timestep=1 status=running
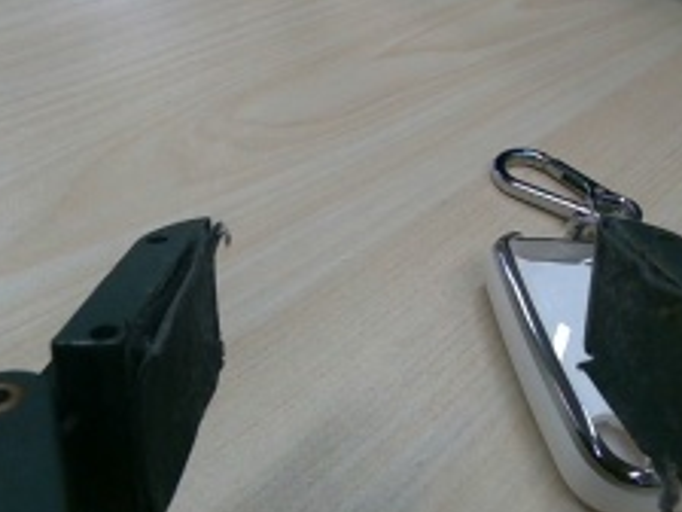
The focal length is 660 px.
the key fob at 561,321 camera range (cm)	14
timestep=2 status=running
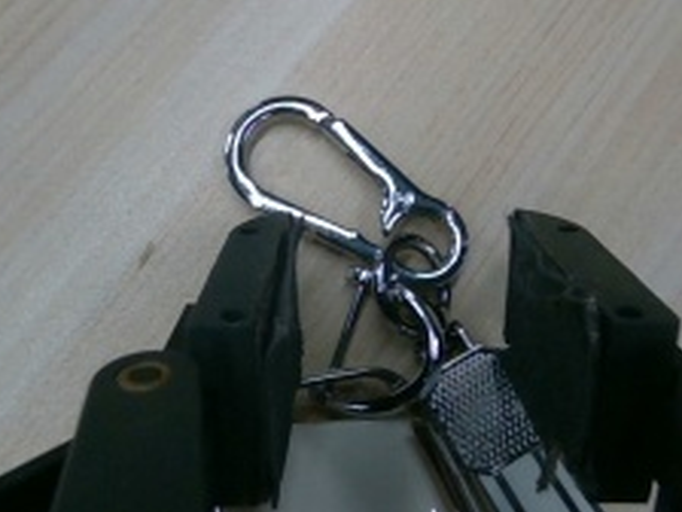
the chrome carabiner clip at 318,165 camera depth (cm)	12
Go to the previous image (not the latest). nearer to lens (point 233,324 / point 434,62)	point 233,324
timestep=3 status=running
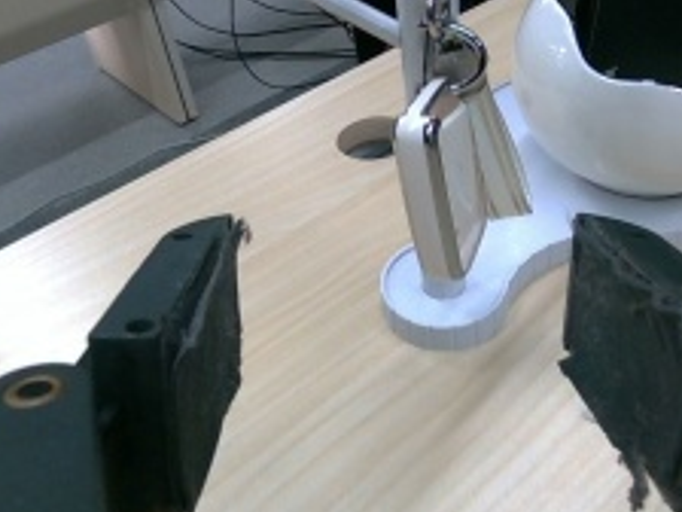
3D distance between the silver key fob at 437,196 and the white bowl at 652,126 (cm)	10
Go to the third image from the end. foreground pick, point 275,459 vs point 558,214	point 275,459
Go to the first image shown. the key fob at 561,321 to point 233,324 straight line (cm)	7
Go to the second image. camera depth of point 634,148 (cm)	12
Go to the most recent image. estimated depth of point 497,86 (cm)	45
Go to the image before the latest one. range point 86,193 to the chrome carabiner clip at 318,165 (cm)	4
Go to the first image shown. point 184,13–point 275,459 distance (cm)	19
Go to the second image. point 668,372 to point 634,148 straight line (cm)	7
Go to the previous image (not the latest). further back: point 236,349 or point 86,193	point 86,193
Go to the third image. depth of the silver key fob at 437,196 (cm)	24
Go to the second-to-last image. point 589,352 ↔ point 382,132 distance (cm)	6
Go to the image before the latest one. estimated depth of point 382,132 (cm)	12
